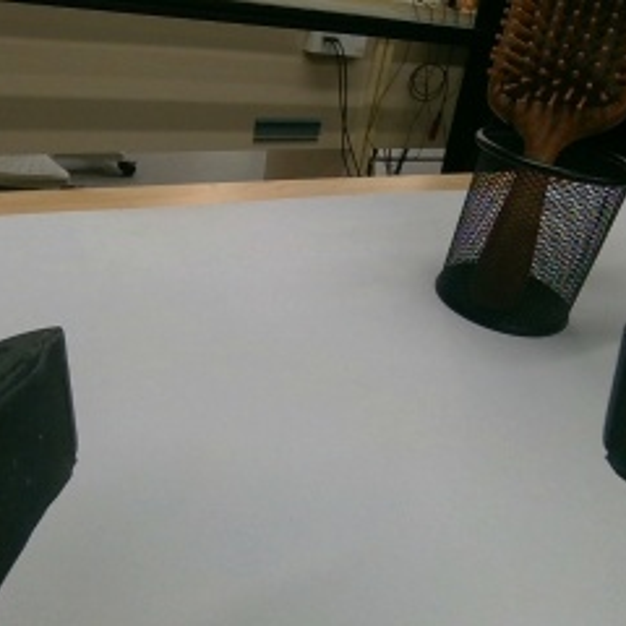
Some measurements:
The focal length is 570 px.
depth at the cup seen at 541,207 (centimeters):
29.3
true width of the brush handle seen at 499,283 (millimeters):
23
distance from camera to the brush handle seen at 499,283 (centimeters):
32.0
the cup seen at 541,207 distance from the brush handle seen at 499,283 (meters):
0.048
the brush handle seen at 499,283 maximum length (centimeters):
7.9
